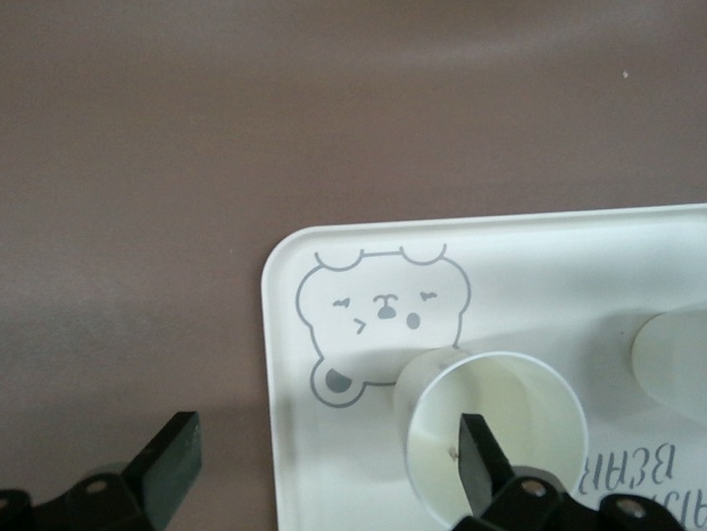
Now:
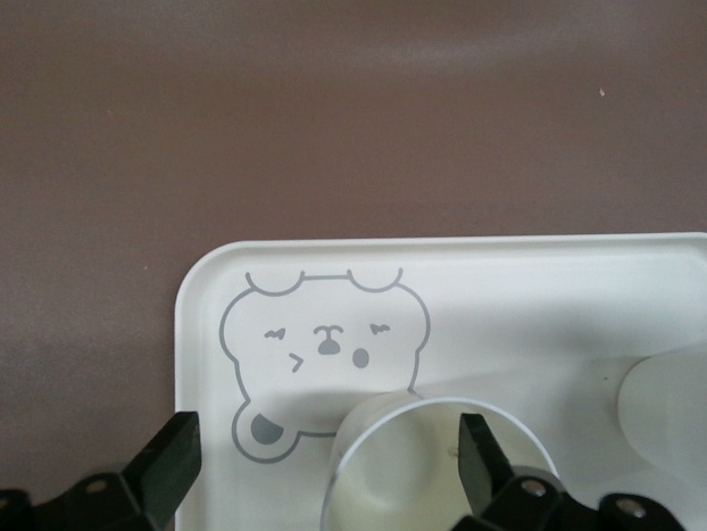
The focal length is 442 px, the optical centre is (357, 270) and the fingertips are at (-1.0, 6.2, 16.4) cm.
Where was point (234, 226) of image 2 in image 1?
[303, 213]
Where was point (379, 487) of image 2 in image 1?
[432, 425]
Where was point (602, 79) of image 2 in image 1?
[627, 61]
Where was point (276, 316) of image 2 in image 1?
[342, 288]
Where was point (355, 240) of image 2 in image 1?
[405, 221]
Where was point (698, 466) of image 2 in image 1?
[698, 403]
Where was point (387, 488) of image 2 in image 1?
[438, 426]
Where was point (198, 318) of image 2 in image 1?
[278, 292]
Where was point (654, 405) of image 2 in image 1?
[663, 354]
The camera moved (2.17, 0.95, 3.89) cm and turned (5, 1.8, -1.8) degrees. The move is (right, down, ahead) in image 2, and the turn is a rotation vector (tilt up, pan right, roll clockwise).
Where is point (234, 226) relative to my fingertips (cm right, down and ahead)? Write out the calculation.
Match in image 1: (303, 213)
Lens distortion: small
With the camera's turn undone = (303, 213) rotated by (-5, -1.8, 1.8) degrees = (291, 250)
Parallax in x = 291 - 234 = 57 px
Pixels from centre = 291 - 357 = -66 px
Depth = (focal length · move right - pixels from centre · move ahead) / parallax = (442 · 2.17 - (-66) · 3.89) / 57 = (959.14 - (-256.74)) / 57 = 1215.88 / 57 = 21.3 cm
Right of the camera = (x - centre x) · depth / focal length = (234 - 357) · 21.3 / 442 = -5.9 cm
Down from the camera = (y - centre y) · depth / focal length = (226 - 270) · 21.3 / 442 = -2.1 cm
From the fingertips = (right, down, depth) - fingertips = (-5.9, -2.1, 21.3) - (-1.0, 6.2, 16.4) = (-4.9, -8.3, 4.9) cm
Between the fingers? no
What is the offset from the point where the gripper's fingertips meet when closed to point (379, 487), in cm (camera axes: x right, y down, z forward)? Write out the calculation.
Match in image 1: (432, 425)
Lens distortion: small
With the camera's turn undone = (432, 425) rotated by (-5, -1.8, 1.8) degrees = (415, 471)
Parallax in x = 415 - 379 = 36 px
Pixels from centre = 415 - 357 = 58 px
Depth = (focal length · move right - pixels from centre · move ahead) / parallax = (442 · 2.17 - 58 · 3.89) / 36 = (959.14 - 225.62) / 36 = 733.52 / 36 = 20.4 cm
Right of the camera = (x - centre x) · depth / focal length = (379 - 357) · 20.4 / 442 = 1.0 cm
Down from the camera = (y - centre y) · depth / focal length = (487 - 270) · 20.4 / 442 = 10.0 cm
From the fingertips = (right, down, depth) - fingertips = (1.0, 10.0, 20.4) - (-1.0, 6.2, 16.4) = (2.0, 3.8, 4.0) cm
Between the fingers? no
